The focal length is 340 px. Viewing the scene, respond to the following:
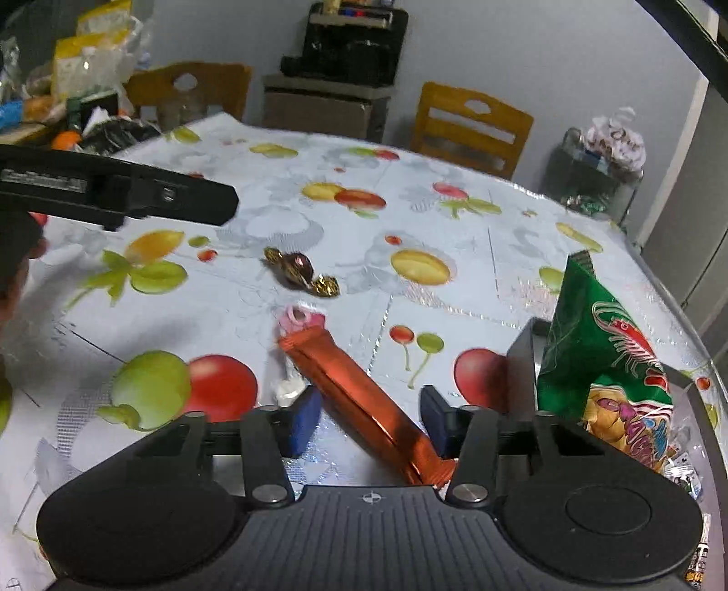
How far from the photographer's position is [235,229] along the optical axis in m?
0.29

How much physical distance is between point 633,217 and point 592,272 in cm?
158.1

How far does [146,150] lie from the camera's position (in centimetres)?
39.0

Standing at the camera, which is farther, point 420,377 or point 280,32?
point 280,32

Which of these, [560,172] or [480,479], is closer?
[480,479]

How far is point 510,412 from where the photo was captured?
18.5cm

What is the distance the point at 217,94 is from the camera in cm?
57.4

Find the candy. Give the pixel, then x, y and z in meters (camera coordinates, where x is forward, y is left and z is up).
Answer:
(303,271), at (0.238, 0.049, 0.029)

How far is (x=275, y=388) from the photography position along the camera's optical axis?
179mm

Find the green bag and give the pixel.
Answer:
[605,346]

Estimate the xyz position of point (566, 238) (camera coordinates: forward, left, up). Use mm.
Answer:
(432, -286, 108)

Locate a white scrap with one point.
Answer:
(289,389)

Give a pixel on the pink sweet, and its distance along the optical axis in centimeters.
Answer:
(300, 318), 22.0 centimeters

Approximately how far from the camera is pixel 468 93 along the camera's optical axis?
1021mm

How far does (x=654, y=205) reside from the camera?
1124 mm

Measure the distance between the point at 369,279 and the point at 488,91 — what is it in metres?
1.26

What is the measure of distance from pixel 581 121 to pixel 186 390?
1533 mm

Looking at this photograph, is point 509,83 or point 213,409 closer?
point 213,409

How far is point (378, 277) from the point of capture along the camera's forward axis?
0.27 meters

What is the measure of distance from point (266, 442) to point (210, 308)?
165 millimetres

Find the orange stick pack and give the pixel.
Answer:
(360, 396)

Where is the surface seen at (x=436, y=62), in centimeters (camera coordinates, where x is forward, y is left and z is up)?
(105.9, -25.5, 99.1)
